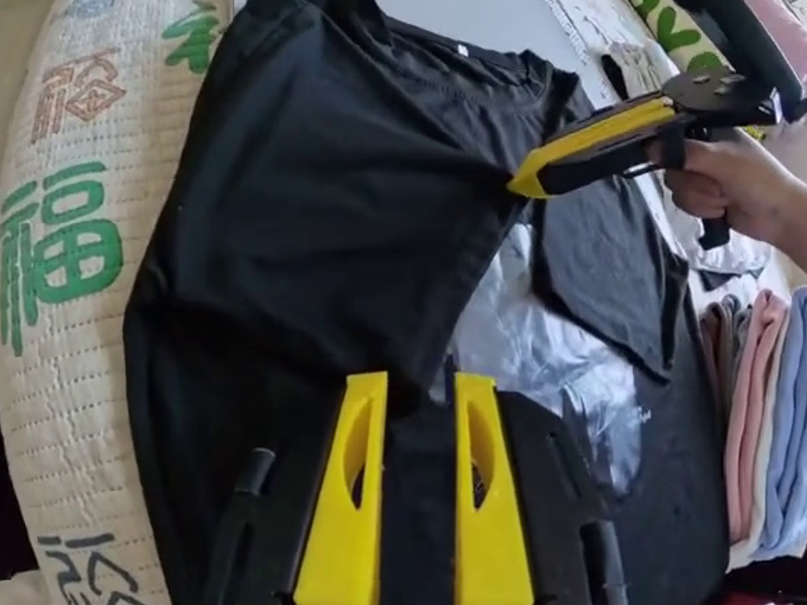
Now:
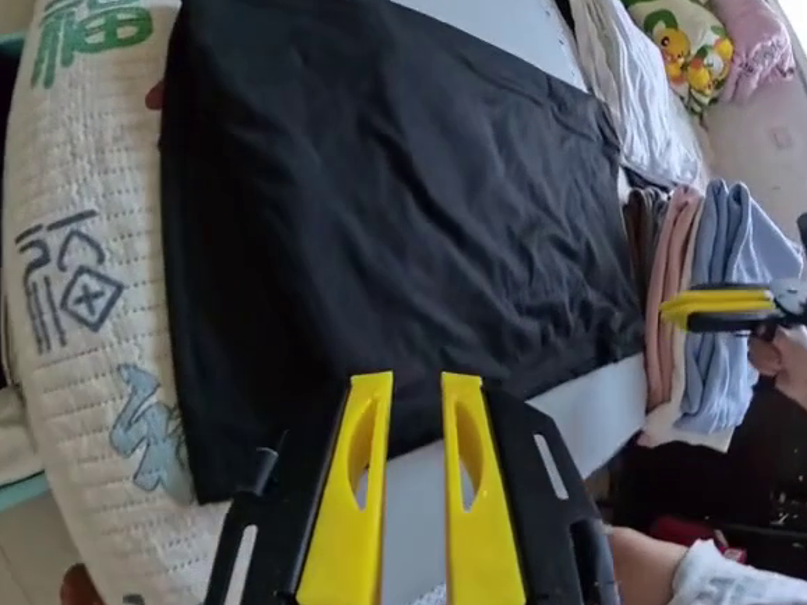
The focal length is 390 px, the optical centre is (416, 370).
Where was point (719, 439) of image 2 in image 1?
[796, 548]
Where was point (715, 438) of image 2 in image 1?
[792, 548]
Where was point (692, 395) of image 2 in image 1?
[771, 527]
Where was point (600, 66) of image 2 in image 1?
hidden
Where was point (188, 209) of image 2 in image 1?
[217, 528]
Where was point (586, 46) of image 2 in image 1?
hidden
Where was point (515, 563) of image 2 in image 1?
on the gripper
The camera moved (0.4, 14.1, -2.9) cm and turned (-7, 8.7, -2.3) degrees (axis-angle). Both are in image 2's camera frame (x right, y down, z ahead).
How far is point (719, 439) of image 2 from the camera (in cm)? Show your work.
Same point in image 1: (796, 548)
Lens distortion: too large to triangulate
Depth ≈ 58.9 cm
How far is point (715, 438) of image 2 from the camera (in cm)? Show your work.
Same point in image 1: (792, 548)
Lens distortion: too large to triangulate
Depth ≈ 58.4 cm
